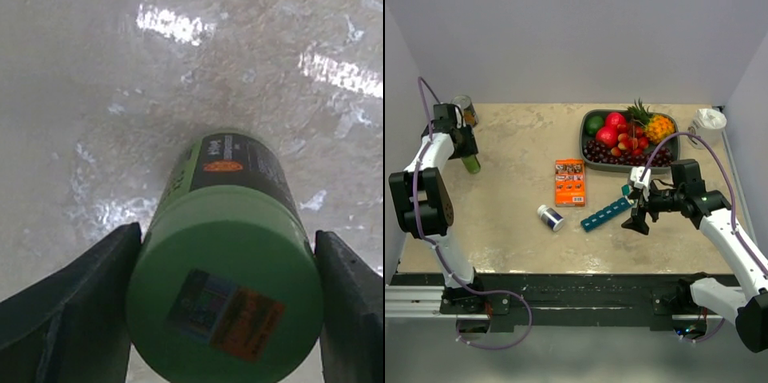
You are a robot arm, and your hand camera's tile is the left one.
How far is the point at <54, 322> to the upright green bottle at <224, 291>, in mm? 49
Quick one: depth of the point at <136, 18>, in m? 0.212
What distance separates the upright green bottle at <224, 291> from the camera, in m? 0.124
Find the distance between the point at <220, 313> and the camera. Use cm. 12.6
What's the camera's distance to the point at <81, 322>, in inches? 3.8
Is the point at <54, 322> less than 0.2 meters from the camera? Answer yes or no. yes
